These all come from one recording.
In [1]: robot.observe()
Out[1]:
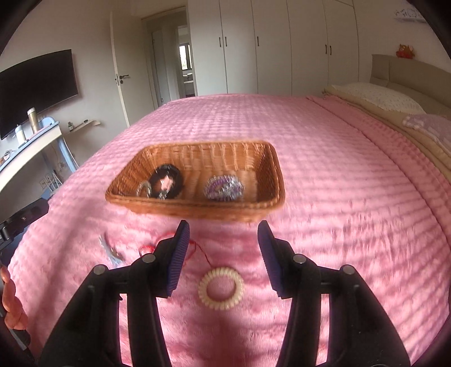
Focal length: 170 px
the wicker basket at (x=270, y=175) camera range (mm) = 265
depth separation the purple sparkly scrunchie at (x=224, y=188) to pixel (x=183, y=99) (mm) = 928
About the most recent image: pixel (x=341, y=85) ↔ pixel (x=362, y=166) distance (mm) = 1138
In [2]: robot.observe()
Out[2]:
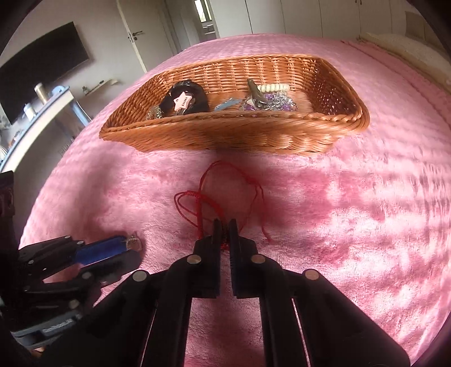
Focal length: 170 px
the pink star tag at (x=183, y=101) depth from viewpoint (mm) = 170
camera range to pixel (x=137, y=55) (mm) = 1486
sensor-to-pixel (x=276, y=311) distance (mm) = 47
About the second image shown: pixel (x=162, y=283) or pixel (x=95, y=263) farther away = pixel (x=95, y=263)
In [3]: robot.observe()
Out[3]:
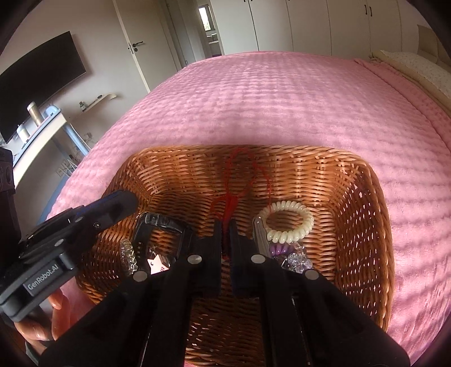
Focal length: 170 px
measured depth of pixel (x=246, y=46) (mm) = 1333
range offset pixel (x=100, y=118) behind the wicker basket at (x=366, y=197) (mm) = 1184
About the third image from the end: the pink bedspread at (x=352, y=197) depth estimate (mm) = 276
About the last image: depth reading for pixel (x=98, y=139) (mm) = 1323
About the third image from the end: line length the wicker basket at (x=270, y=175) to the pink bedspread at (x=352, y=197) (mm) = 187
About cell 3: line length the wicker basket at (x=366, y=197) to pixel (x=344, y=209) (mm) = 35
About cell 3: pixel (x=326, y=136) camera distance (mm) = 243
